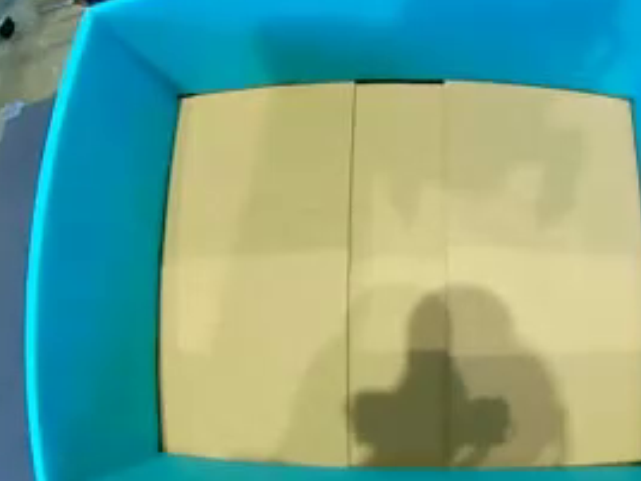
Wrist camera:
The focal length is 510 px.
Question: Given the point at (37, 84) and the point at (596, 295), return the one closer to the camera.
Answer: The point at (596, 295)

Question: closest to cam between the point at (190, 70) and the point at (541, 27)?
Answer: The point at (541, 27)

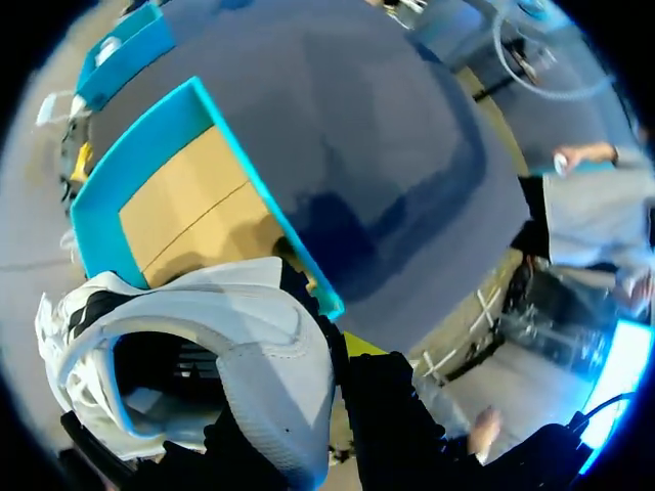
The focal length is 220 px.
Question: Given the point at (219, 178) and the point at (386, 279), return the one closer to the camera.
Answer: The point at (219, 178)

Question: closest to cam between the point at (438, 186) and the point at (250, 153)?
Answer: The point at (250, 153)

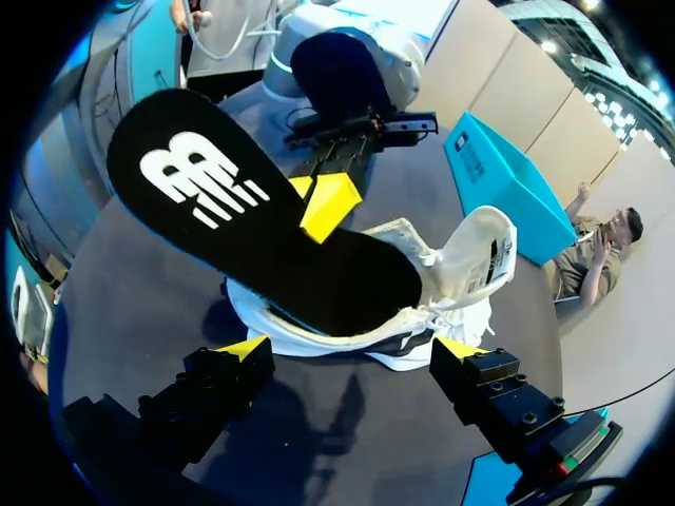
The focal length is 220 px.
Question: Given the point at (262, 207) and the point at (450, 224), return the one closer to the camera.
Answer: The point at (262, 207)

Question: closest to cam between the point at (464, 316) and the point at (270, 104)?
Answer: The point at (464, 316)

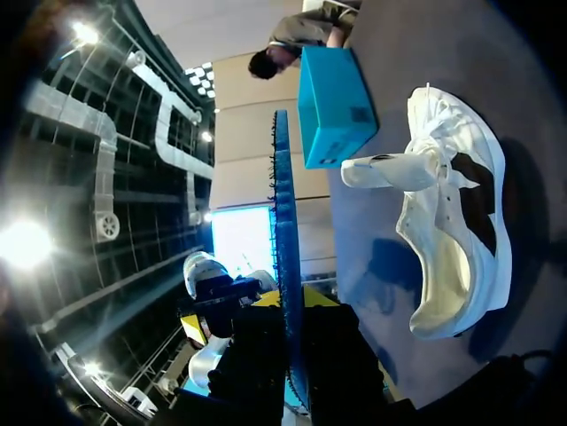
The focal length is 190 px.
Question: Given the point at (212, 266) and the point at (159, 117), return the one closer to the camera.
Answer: The point at (212, 266)

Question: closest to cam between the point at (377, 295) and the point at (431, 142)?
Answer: The point at (431, 142)

